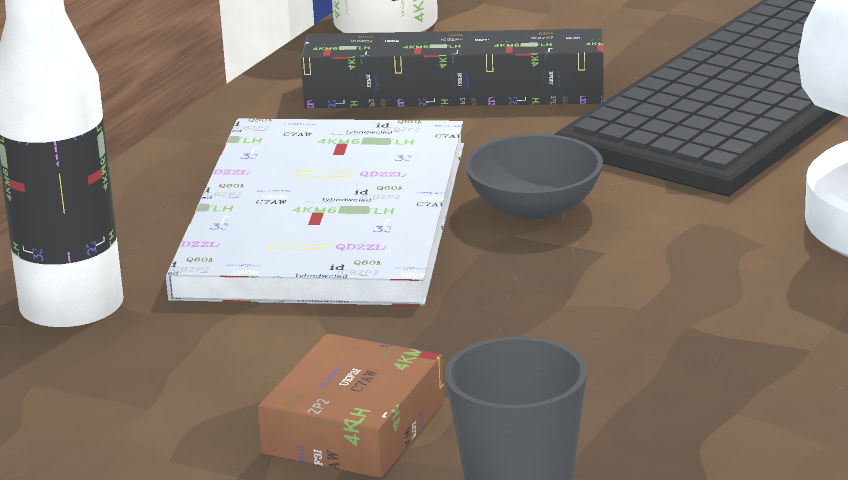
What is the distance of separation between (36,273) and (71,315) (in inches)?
1.24

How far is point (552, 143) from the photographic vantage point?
1.48 m

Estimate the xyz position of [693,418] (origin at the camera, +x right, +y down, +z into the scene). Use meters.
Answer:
(0.140, 0.092, 1.236)

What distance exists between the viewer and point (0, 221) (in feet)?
6.63

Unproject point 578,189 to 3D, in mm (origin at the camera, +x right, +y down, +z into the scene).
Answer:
(92, -30, 1423)

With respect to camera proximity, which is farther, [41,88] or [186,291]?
[186,291]

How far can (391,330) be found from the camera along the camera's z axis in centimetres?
133.2

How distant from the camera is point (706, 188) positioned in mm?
1469

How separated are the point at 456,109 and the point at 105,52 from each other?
601 millimetres

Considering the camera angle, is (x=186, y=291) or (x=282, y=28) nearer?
(x=186, y=291)

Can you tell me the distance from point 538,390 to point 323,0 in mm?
3110

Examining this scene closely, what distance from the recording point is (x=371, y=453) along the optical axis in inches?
46.91

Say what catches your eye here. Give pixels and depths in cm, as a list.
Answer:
- box (453,68): 159.0 cm
- book (321,213): 142.9 cm

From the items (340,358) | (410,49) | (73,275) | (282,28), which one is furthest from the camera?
(282,28)

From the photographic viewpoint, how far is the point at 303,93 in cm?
160.4

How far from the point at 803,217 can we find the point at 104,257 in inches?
16.48

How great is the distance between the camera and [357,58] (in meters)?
1.59

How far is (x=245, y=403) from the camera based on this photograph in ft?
4.16
